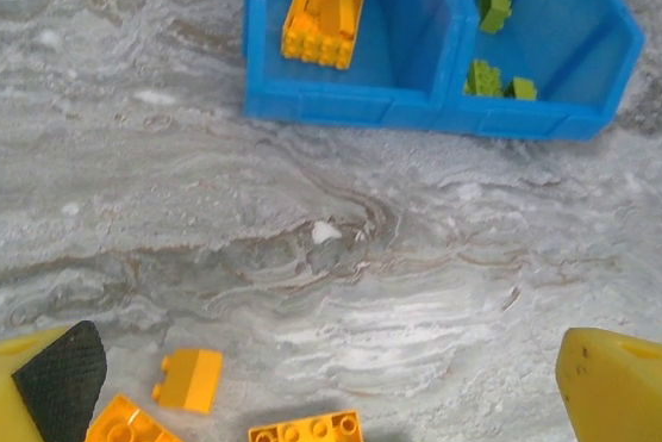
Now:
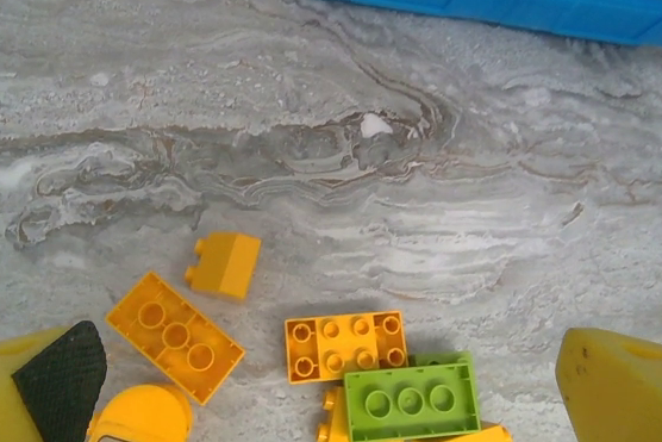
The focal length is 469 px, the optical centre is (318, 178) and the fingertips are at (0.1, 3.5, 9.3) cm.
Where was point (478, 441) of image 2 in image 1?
out of view
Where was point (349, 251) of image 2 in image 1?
[307, 354]
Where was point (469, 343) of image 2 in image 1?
[426, 435]
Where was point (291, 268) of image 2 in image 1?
[253, 376]
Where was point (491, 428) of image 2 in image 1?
out of view
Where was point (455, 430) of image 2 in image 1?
out of view
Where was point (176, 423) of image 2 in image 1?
out of view
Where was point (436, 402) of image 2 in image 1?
out of view
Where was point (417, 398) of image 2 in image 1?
out of view
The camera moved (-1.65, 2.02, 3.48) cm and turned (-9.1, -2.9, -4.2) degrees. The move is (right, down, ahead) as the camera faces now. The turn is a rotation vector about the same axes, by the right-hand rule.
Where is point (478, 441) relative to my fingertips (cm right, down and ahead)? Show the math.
Match in image 1: out of view, so can't triangulate
Depth: about 22.4 cm
Right of the camera: about 7.7 cm
Down from the camera: about 12.7 cm
From the fingertips = (right, down, depth) - fingertips = (7.7, 12.7, 22.4) - (0.1, 3.5, 9.3) = (7.6, 9.2, 13.1) cm
Would closing now pinch that exact spot? no
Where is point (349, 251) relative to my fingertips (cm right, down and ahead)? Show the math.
Match in image 1: (307, 354)
Lens distortion: small
With the camera's turn undone = (307, 354) rotated by (9.1, 2.9, 4.2) degrees = (321, 273)
Parallax in x = 321 - 349 = -28 px
Pixels from centre = 321 - 318 = 3 px
Depth = (focal length * move right - pixels from centre * move ahead) / parallax = (469 * (-1.65) - 3 * 3.48) / (-28) = (-773.85 - 10.44) / (-28) = -784.29 / (-28) = 28.0 cm
Right of the camera = (x - centre x) * depth / focal length = (349 - 318) * 28.0 / 469 = 1.9 cm
Down from the camera = (y - centre y) * depth / focal length = (251 - 178) * 28.0 / 469 = 4.4 cm
From the fingertips = (right, down, depth) - fingertips = (1.9, 4.4, 28.0) - (0.1, 3.5, 9.3) = (1.8, 0.9, 18.7) cm
Would closing now pinch that exact spot? no
